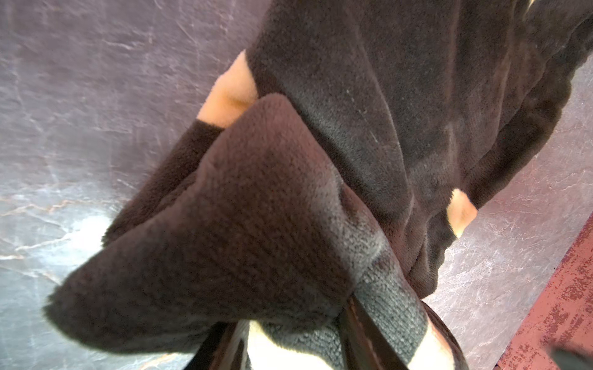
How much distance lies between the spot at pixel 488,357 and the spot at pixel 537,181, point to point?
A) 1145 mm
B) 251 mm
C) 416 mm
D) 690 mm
C
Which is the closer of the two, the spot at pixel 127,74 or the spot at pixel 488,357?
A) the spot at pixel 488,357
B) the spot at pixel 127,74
B
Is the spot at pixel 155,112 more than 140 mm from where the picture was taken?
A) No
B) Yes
A
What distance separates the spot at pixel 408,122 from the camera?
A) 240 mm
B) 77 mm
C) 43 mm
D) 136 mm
D
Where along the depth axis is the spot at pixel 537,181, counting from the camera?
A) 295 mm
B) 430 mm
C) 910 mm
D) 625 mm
A
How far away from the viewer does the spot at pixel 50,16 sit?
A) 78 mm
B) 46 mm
A
